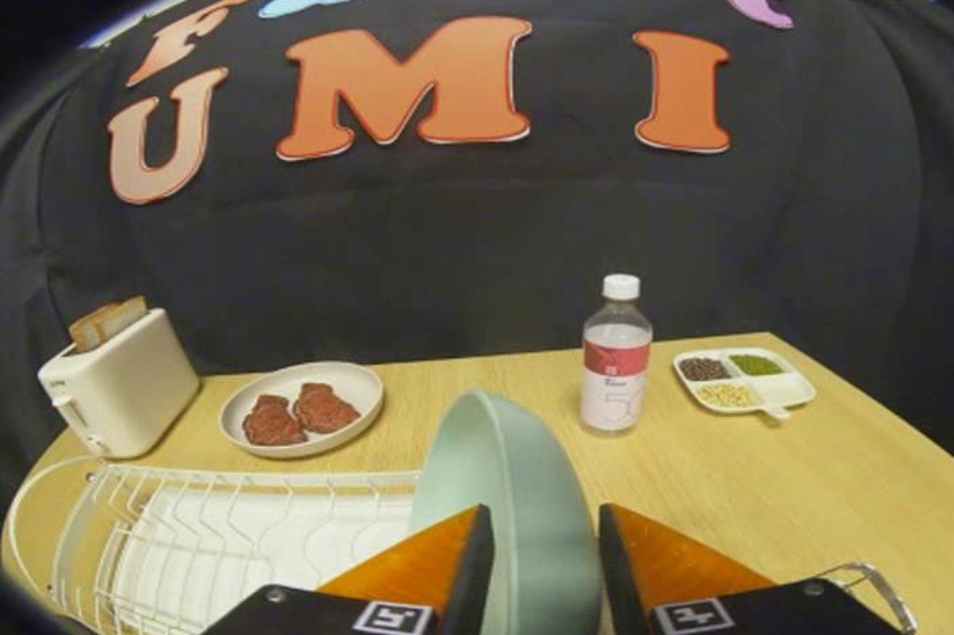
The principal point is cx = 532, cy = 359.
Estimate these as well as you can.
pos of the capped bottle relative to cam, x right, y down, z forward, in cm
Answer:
[7.0, -0.2, 36.5]
